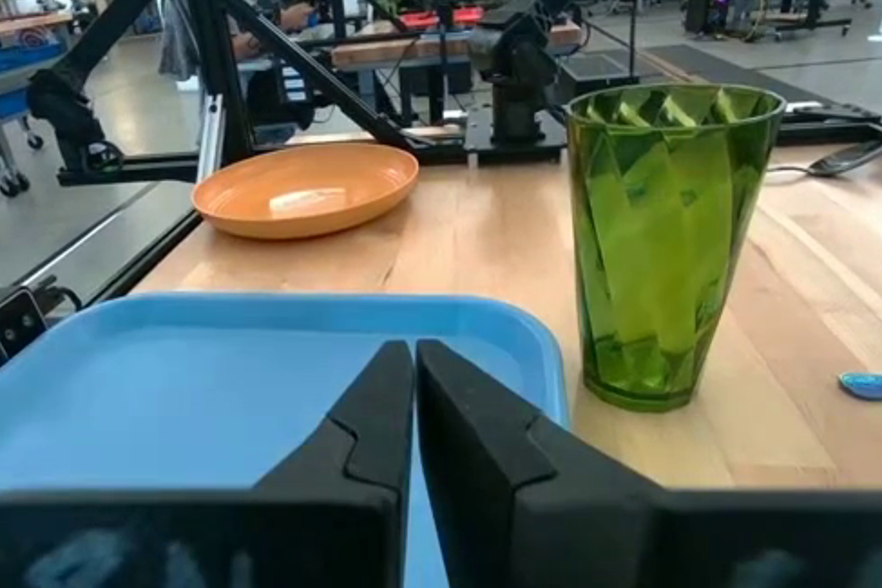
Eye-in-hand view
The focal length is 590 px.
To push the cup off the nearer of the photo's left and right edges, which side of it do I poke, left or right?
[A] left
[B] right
[A]
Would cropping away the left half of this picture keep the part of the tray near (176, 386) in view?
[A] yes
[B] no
[B]
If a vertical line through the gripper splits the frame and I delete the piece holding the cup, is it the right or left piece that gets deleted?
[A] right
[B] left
[A]
